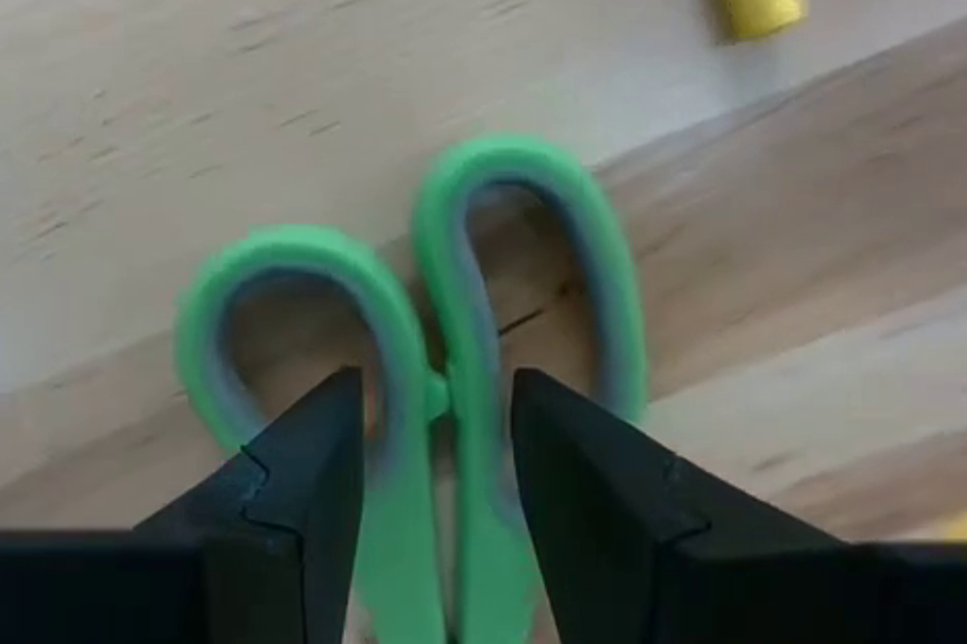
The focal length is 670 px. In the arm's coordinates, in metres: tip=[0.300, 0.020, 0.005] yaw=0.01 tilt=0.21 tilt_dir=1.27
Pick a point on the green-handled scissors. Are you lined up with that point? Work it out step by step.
Green-handled scissors: pixel (423, 357)
Spot straight below the gripper: (444, 399)
Error right in the image ≈ -0.003 m
Error up in the image ≈ 0.008 m
Image right, in the arm's axes = (cos(yaw), sin(yaw)) = (cos(0.01), sin(0.01)) = (1.000, 0.010)
Image up, in the arm's axes = (-sin(yaw), cos(yaw)) = (-0.010, 1.000)
Move = error right · image right + error up · image up = -0.003 · (1.000, 0.010) + 0.008 · (-0.010, 1.000) = (-0.003, 0.008) m
Target = tip + move = (0.300, 0.020) + (-0.003, 0.008) = (0.297, 0.028) m
Length of the move = √((-0.003)² + 0.008²) = 0.009 m
Lined up (within 0.02 m)? 0.009 < 0.02, so yes
